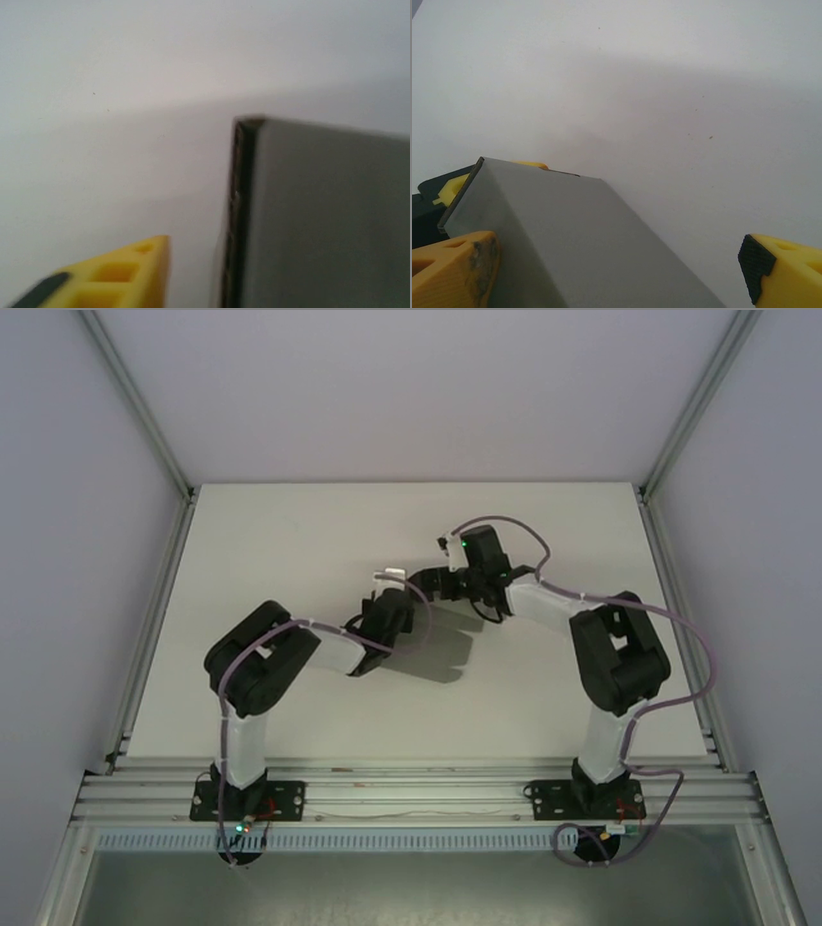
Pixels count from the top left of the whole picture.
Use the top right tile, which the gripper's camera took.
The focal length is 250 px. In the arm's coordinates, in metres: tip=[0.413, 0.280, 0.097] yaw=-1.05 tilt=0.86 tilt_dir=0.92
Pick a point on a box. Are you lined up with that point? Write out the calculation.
Box: at (578, 237)
Going straight down, the gripper lands at: (672, 243)
Gap right in the image ~ -0.022 m
Gap up in the image ~ 0.004 m
Image right, in the arm's axes = (cos(yaw), sin(yaw)) = (cos(-1.05), sin(-1.05)) = (0.498, -0.867)
Image up, in the arm's axes = (-sin(yaw), cos(yaw)) = (0.867, 0.498)
Move = gap right * image right + gap up * image up = -0.022 * (0.498, -0.867) + 0.004 * (0.867, 0.498) = (-0.007, 0.021) m
Target = tip + move = (0.413, 0.280) + (-0.007, 0.021) = (0.406, 0.301) m
Length of the move = sqrt((-0.007)**2 + 0.021**2) = 0.022 m
Lined up (within 0.02 m)? 0.022 >= 0.02, so no
